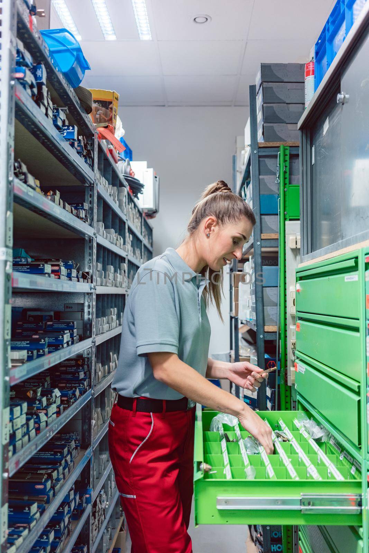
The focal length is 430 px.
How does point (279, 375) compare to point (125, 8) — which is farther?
point (125, 8)

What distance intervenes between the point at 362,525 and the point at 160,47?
4.38 m

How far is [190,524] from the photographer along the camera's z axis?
10.3ft

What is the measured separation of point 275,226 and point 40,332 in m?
1.79

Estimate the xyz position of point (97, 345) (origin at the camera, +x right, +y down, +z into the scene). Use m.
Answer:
(-0.54, 0.43, 2.67)

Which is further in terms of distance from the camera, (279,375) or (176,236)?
(176,236)

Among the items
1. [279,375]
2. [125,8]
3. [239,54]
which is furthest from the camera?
[239,54]

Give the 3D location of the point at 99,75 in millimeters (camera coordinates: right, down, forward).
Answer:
(-971, -2283, 4875)

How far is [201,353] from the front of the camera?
1.66 metres

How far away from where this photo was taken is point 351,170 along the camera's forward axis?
1.40m

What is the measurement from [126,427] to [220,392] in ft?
1.31

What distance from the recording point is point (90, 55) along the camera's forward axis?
176 inches

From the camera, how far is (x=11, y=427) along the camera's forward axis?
1146 mm

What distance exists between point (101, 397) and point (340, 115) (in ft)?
6.64

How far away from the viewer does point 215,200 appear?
167 cm

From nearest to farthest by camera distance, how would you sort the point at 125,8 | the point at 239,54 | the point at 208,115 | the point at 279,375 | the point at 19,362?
the point at 19,362, the point at 279,375, the point at 125,8, the point at 239,54, the point at 208,115

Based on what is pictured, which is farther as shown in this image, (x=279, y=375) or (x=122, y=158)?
(x=122, y=158)

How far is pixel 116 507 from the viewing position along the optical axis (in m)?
2.89

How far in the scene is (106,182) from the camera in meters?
2.55

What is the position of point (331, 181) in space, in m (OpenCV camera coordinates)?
(0.57, -0.37, 1.66)

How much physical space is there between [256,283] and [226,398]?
145 centimetres

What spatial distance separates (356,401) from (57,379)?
4.24 feet

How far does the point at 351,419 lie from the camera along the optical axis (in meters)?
1.16
